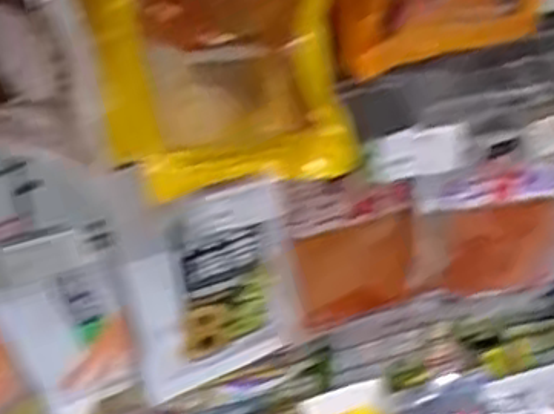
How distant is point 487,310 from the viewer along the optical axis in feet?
4.227

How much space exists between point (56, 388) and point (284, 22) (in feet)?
1.344

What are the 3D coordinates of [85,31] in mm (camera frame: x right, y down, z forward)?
(-119, -108, 603)

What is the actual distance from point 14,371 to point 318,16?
40.2 cm

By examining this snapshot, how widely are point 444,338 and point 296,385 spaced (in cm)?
21.3

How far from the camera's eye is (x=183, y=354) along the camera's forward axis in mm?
858

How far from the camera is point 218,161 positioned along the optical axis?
651mm

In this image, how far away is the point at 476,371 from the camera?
113.0 cm

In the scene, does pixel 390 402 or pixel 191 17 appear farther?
pixel 390 402

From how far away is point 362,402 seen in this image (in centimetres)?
102.8

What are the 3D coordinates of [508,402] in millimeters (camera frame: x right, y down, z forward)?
(289, 244, 1170)

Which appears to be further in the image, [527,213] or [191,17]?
[527,213]

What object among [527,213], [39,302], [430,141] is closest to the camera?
[430,141]

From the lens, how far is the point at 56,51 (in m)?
0.613

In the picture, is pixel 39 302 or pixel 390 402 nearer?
pixel 39 302

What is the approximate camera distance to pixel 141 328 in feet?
2.709

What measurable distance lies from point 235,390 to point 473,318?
35.4 centimetres

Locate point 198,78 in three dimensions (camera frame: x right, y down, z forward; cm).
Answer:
(-5.0, -8.2, 62.2)

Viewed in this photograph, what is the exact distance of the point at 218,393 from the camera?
1127 mm

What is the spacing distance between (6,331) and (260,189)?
10.62 inches

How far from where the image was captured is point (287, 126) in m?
0.638

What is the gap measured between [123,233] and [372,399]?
404 mm

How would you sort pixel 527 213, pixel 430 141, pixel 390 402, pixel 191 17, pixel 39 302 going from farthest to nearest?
1. pixel 390 402
2. pixel 527 213
3. pixel 39 302
4. pixel 430 141
5. pixel 191 17
